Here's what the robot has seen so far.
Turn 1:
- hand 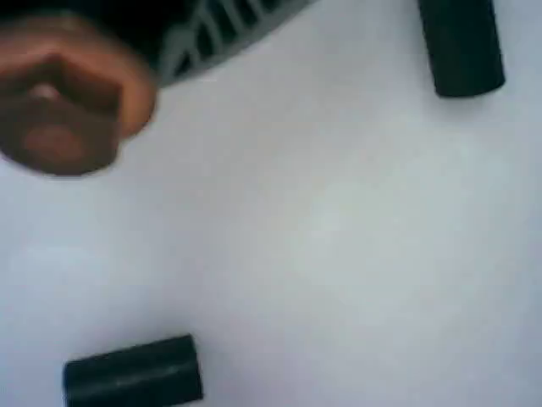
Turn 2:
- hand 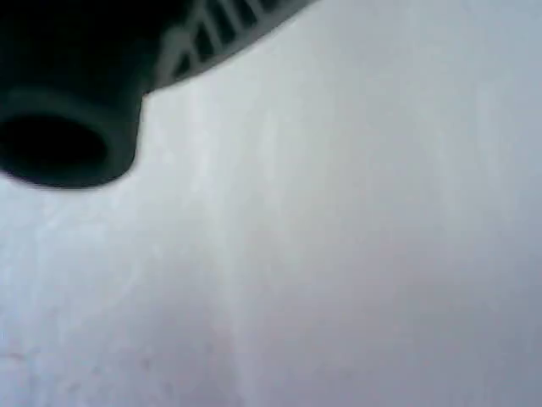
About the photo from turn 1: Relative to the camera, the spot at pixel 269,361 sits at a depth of 212 millimetres.
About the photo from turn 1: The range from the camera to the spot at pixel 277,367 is 211 millimetres.
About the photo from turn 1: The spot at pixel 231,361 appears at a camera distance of 212 millimetres.
